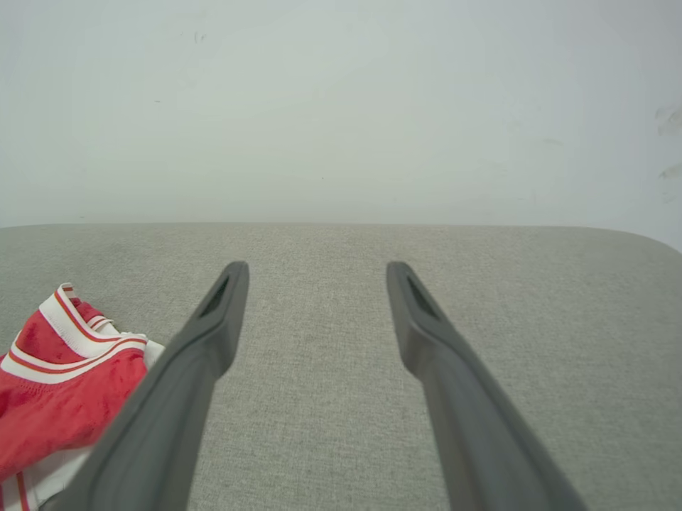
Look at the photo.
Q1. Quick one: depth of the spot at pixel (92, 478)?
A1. 50 mm

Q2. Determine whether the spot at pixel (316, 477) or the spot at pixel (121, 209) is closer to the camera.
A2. the spot at pixel (316, 477)

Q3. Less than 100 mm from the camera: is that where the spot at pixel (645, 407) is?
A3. no

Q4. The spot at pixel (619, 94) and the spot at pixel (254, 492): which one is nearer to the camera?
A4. the spot at pixel (254, 492)

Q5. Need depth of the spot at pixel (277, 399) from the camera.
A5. 246 mm

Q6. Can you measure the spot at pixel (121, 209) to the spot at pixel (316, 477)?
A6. 704 mm

